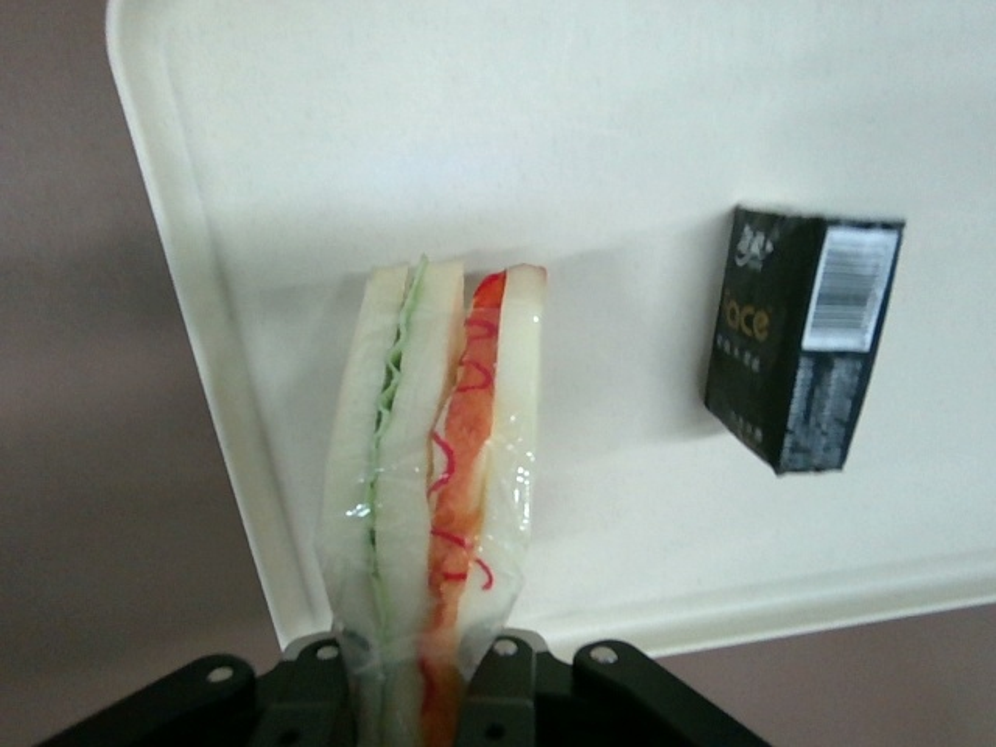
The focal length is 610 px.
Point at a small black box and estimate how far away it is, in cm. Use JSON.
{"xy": [800, 335], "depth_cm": 17.3}
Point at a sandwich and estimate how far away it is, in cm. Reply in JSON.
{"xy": [438, 467], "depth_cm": 12.4}
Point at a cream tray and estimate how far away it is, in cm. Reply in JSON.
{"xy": [623, 157], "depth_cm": 19.8}
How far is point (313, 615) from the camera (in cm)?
24.1
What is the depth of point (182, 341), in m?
0.204
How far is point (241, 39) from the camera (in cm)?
17.6
